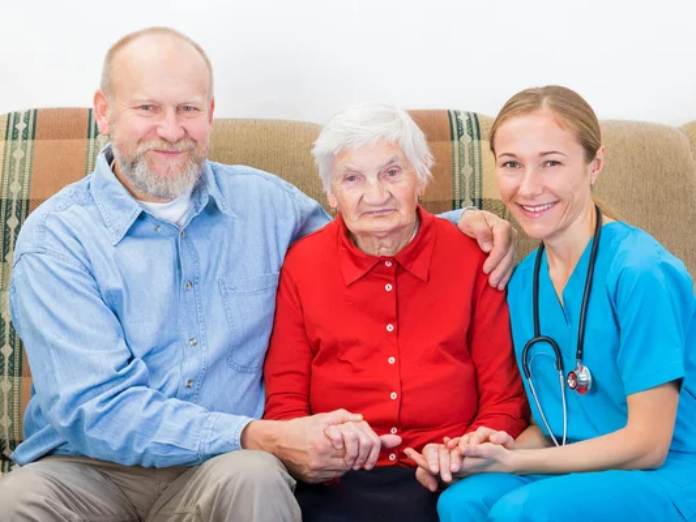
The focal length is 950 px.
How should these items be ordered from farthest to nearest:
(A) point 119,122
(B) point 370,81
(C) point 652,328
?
(B) point 370,81
(A) point 119,122
(C) point 652,328

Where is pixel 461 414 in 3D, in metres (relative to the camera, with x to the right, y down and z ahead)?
(0.25, 0.34, 2.09)

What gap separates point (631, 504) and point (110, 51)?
1467 millimetres

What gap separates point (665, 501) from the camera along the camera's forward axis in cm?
175

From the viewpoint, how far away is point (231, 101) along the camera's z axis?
2857mm

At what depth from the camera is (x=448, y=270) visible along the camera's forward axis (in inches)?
84.9

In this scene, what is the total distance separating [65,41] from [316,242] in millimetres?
1149

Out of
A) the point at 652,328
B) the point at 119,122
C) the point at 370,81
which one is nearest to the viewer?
the point at 652,328

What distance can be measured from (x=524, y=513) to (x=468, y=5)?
1696 millimetres

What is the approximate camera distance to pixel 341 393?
211 centimetres

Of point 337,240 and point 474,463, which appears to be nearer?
point 474,463

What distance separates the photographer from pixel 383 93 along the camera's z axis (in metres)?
2.88

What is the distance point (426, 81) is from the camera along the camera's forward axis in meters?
2.89

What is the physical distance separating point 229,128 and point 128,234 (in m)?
0.53

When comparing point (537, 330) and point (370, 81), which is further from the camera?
point (370, 81)

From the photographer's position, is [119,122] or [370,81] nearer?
[119,122]

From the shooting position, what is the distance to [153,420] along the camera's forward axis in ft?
6.36

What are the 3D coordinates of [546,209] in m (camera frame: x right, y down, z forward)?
(0.41, -0.11, 1.96)

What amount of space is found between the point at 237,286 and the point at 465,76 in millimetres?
1130

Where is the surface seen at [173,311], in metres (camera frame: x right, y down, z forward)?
(-0.39, 0.11, 2.11)

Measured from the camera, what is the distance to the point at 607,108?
2.91 meters

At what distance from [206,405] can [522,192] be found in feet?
2.71

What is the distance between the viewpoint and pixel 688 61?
9.54 ft
